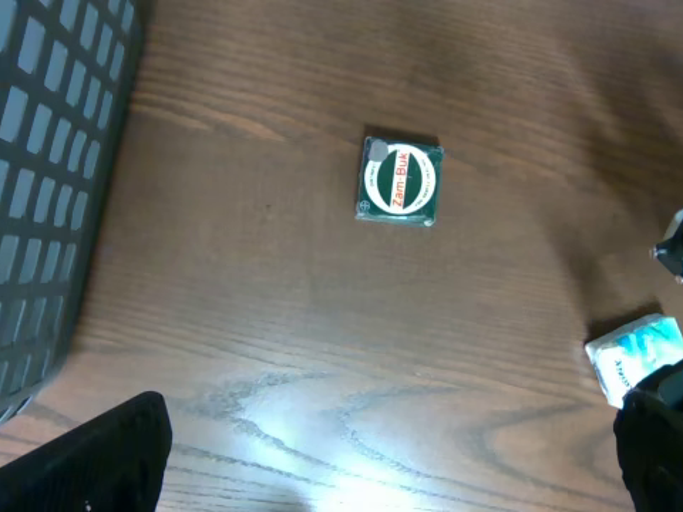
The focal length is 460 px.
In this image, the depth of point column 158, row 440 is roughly 4 inches.
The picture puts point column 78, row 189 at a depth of 13 inches.
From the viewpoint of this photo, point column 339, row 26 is 16 inches away.
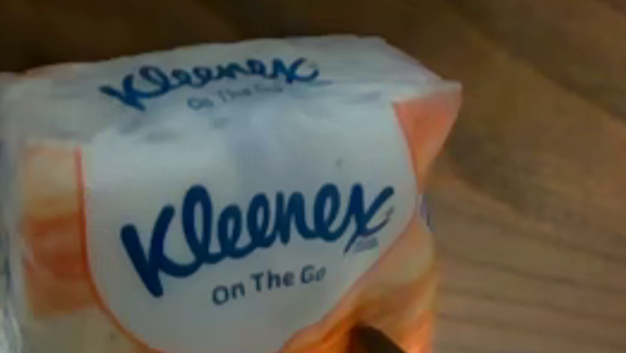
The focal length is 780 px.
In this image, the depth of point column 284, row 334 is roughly 3 inches.
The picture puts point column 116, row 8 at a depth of 4 inches.
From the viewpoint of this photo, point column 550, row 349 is 6 inches away.
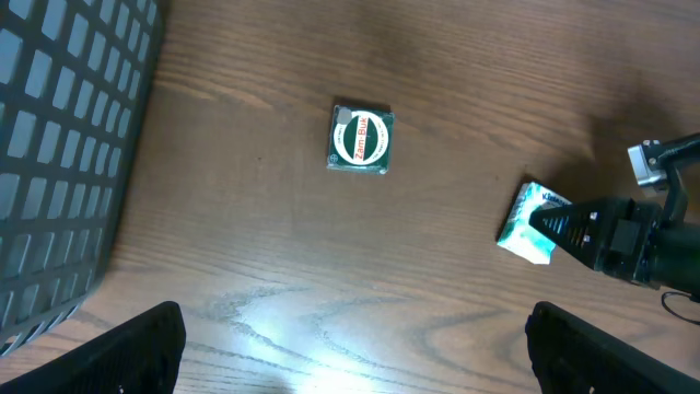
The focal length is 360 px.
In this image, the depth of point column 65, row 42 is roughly 9 inches.
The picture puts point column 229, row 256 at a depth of 14 inches.
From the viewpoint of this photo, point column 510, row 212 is 15 inches away.
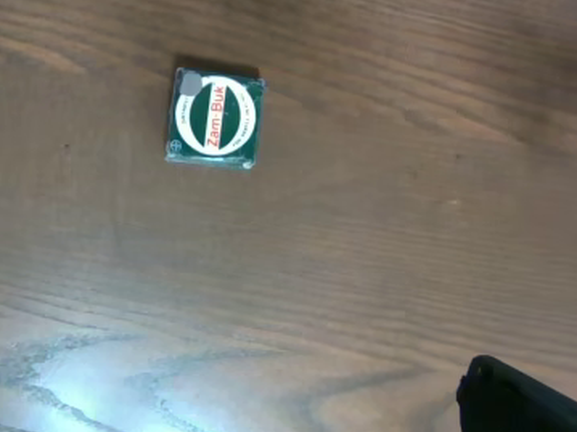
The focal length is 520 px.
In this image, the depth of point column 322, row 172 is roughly 16 inches.
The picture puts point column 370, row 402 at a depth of 16 inches.
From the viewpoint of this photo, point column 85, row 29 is 14 inches away.
